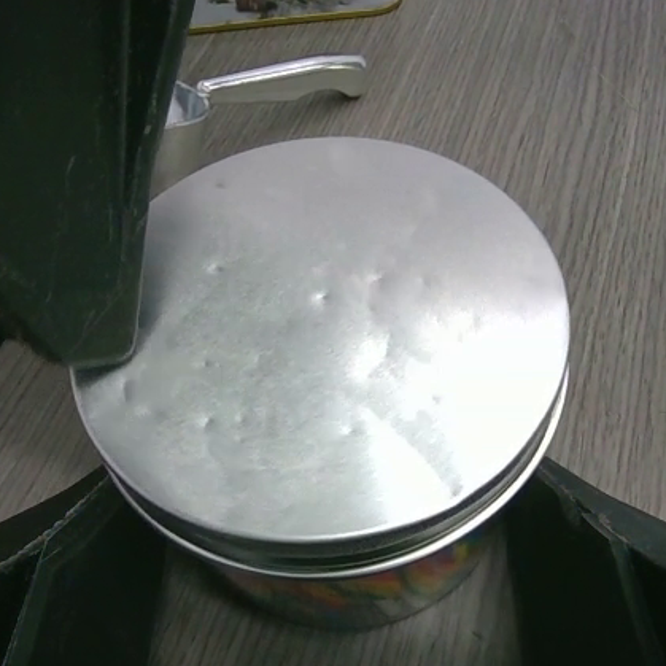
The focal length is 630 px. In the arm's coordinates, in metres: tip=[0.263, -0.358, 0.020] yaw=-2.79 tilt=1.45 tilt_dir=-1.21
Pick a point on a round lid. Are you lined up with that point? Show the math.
Round lid: pixel (348, 360)
Spot straight below the gripper: (341, 459)
Error right in the image ≈ 0.006 m
Error up in the image ≈ -0.012 m (as if seen from straight overhead; perspective puts the point's pixel above the landing spot)
Image right, in the arm's axes = (cos(yaw), sin(yaw)) = (cos(-2.79), sin(-2.79)) = (-0.939, -0.344)
Image up, in the arm's axes = (-sin(yaw), cos(yaw)) = (0.344, -0.939)
Move = error right · image right + error up · image up = 0.006 · (-0.939, -0.344) + (-0.012) · (0.344, -0.939) = (-0.010, 0.009) m
New position = tip + move = (0.263, -0.358) + (-0.010, 0.009) = (0.253, -0.349) m
Distance to move = √((-0.010)² + 0.009²) = 0.013 m
Lined up (within 0.02 m)? 0.013 < 0.02, so yes
